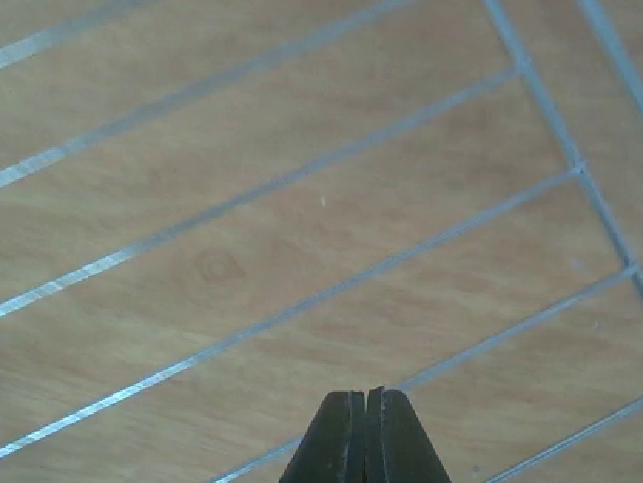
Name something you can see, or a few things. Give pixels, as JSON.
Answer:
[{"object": "floor wire", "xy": [580, 168]}]

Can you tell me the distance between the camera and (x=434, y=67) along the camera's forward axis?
180 mm

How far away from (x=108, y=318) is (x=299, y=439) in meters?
0.064

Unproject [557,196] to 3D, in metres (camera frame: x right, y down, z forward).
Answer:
(0.071, -0.013, 0.177)

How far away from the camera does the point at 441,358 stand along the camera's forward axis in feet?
0.574

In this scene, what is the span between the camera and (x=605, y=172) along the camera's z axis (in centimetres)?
17.7

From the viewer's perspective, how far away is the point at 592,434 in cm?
17.2

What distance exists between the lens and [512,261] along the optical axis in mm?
176

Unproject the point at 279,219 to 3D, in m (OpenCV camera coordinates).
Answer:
(-0.012, -0.006, 0.178)

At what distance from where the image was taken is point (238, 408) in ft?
0.576

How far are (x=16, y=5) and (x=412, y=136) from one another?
0.412 feet

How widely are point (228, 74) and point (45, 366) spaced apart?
3.89 inches

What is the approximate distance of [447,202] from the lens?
17.8 centimetres

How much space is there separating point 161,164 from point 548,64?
121 mm

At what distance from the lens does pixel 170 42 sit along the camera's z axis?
0.182 meters
